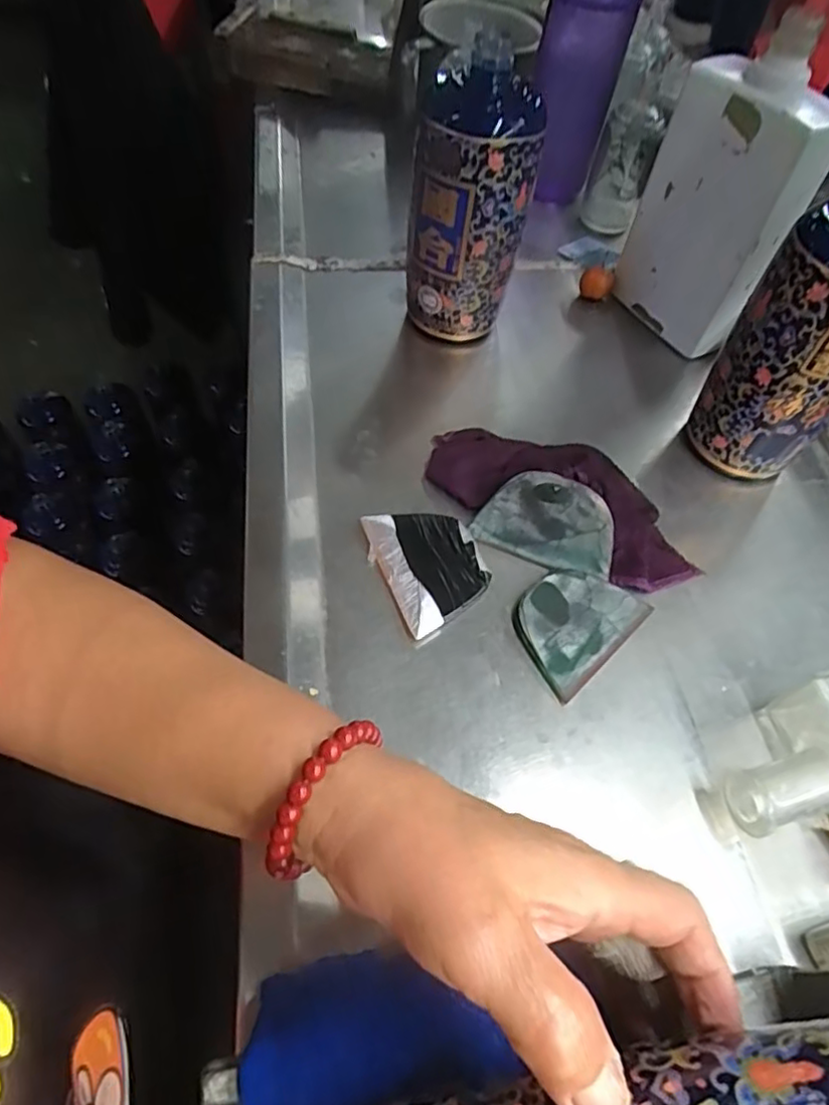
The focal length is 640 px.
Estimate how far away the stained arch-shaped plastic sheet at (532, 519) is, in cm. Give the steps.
Endpoints: (471, 521), (609, 574)
Actual span ≈ 9.2 cm
Span in the image = √((609 - 471)² + (574 - 521)²) = 148 px
Distance = focal length · actual span / span in the image = 640 · 9.2 / 148 = 39.8 cm
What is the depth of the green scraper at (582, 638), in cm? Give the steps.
Endpoints: (641, 598), (554, 694)
Actual span ≈ 7.5 cm
Span in the image = √((641 - 554)² + (694 - 598)²) = 130 px
Distance = focal length · actual span / span in the image = 640 · 7.5 / 130 = 36.9 cm
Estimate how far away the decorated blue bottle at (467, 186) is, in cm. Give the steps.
Endpoints: (495, 33), (443, 342)
Actual span ≈ 22.3 cm
Span in the image = √((495 - 443)² + (342 - 33)²) = 313 px
Distance = focal length · actual span / span in the image = 640 · 22.3 / 313 = 45.6 cm
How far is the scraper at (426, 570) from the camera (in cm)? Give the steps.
Endpoints: (364, 516), (430, 638)
Actual span ≈ 8.3 cm
Span in the image = √((430 - 364)² + (638 - 516)²) = 139 px
Distance = focal length · actual span / span in the image = 640 · 8.3 / 139 = 38.2 cm
